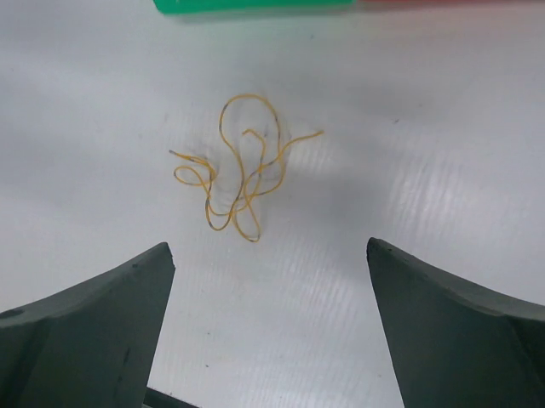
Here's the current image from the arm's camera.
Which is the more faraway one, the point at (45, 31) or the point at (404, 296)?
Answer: I think the point at (45, 31).
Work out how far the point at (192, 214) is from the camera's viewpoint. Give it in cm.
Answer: Somewhere near 25.3 centimeters.
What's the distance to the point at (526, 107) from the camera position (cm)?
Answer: I'd estimate 19.6 centimeters.
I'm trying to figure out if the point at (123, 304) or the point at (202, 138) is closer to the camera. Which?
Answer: That's the point at (123, 304).
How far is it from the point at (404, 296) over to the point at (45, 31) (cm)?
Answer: About 31.4 centimeters.
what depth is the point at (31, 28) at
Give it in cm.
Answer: Depth: 25.9 centimeters.
